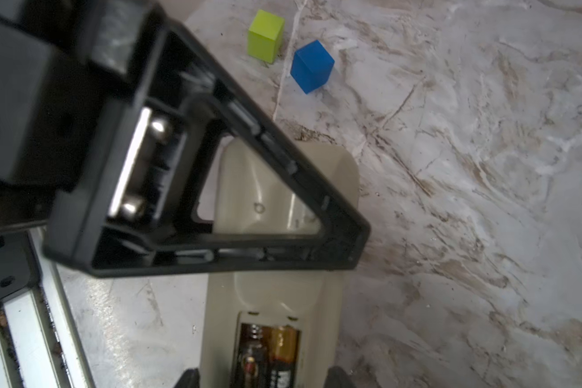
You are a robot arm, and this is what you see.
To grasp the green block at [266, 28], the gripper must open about 3.4 cm.
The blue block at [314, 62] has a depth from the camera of 30.0 cm.
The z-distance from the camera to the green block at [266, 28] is 30.8 cm.
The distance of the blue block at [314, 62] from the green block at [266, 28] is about 6.0 cm.
